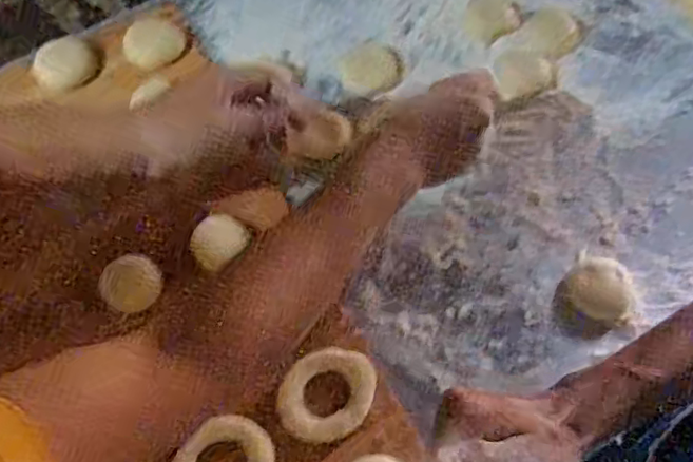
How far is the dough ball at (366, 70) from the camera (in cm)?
63.5
